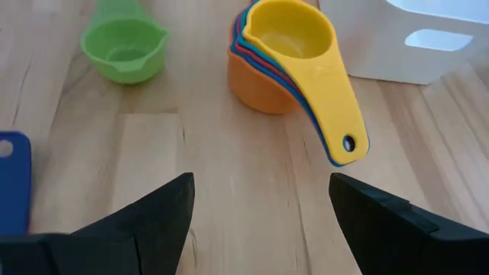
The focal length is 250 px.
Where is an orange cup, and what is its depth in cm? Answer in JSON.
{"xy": [260, 92], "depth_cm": 19.3}
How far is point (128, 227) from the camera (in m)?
0.06
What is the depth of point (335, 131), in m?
0.16
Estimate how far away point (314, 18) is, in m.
0.19
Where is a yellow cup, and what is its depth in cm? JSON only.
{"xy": [289, 30], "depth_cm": 19.8}
